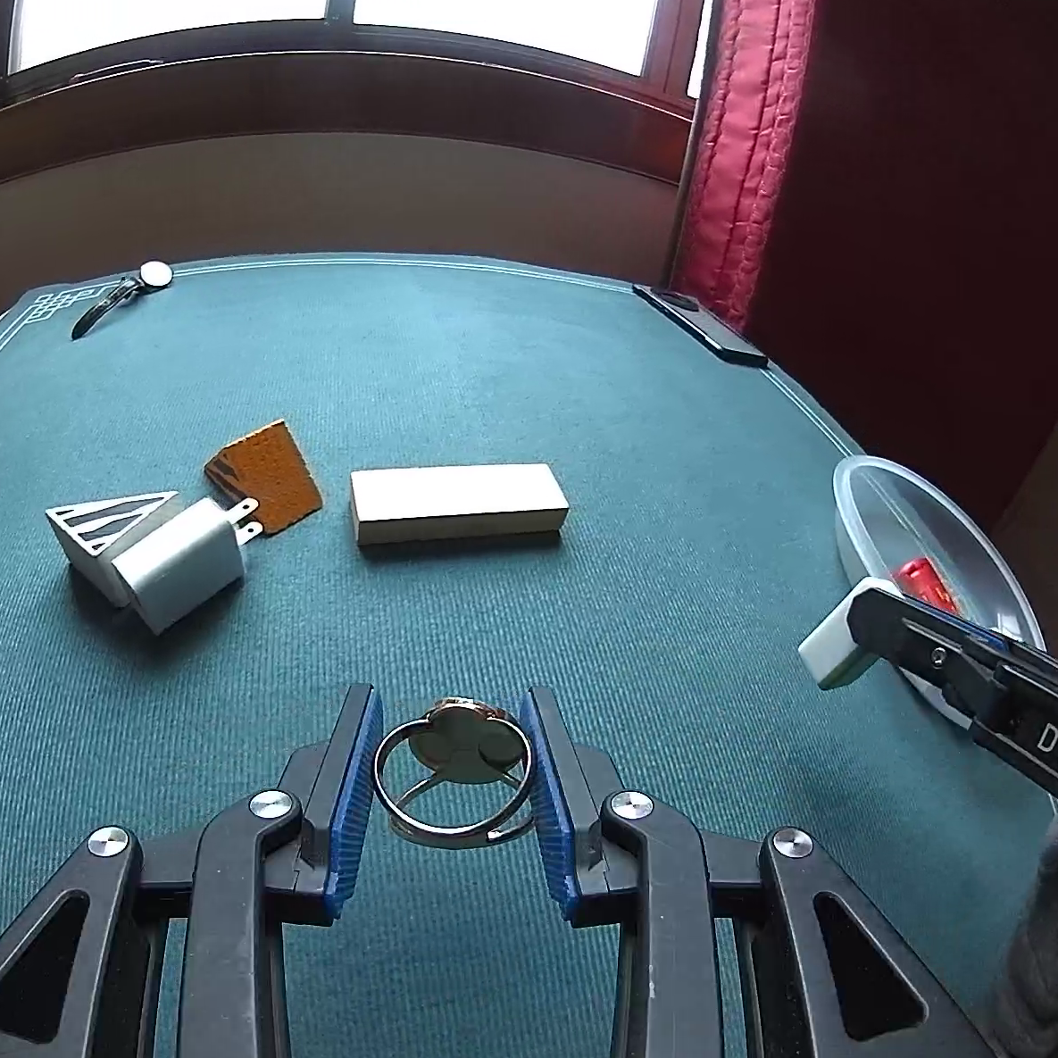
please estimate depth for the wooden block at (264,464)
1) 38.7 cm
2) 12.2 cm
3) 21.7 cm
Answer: 3)
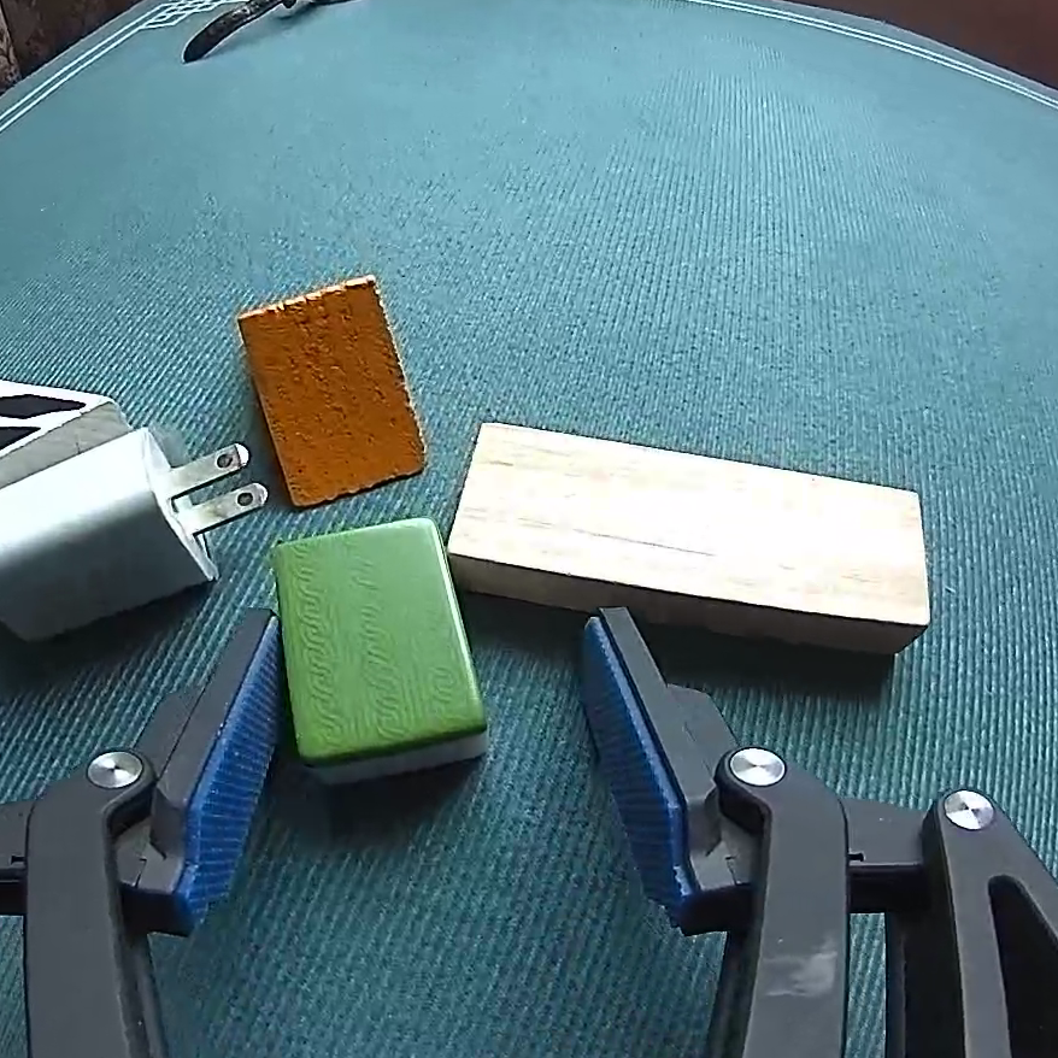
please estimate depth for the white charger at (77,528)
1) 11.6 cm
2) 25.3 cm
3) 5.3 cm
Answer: 1)
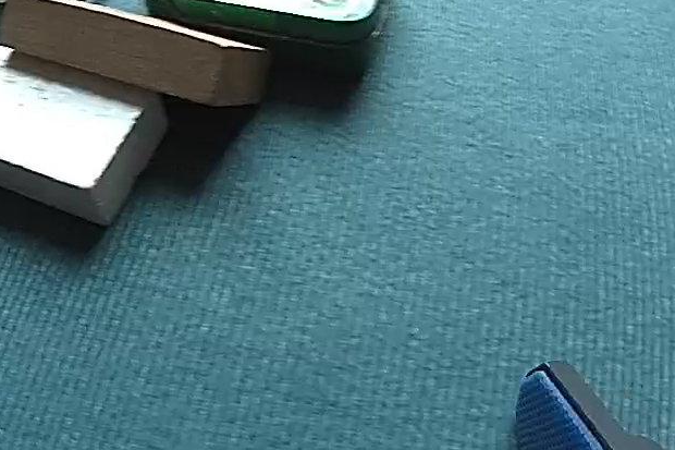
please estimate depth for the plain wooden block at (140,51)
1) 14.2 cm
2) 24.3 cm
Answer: 1)
